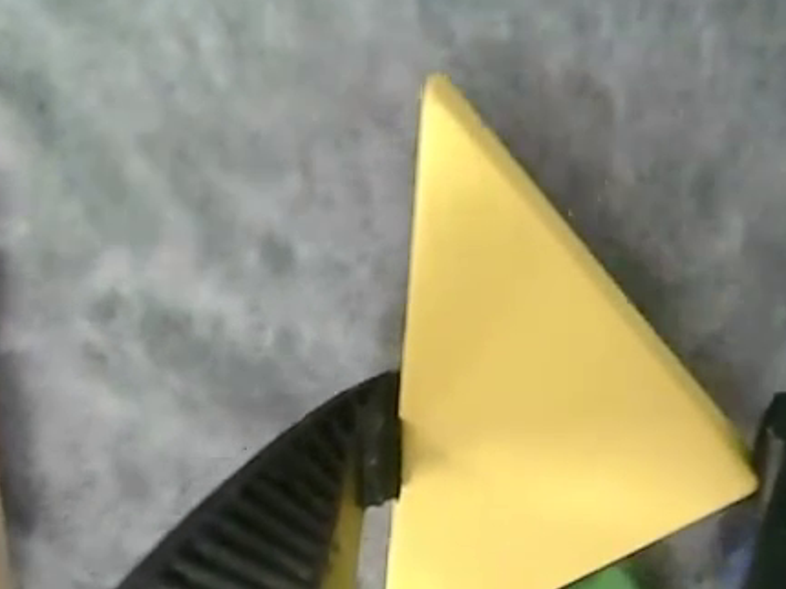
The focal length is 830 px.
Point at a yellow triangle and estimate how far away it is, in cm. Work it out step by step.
Pixel: (563, 443)
Opposite edges: (403, 371), (702, 392)
Size in the image = sqrt((702 - 403)**2 + (392 - 371)**2) = 300 px
True size ~ 3.9 cm
Distance from the camera = focal length * true size / size in the image = 830 * 3.9 / 300 = 10.8 cm
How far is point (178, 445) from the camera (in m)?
0.131
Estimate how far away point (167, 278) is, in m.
0.116
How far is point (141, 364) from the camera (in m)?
0.123
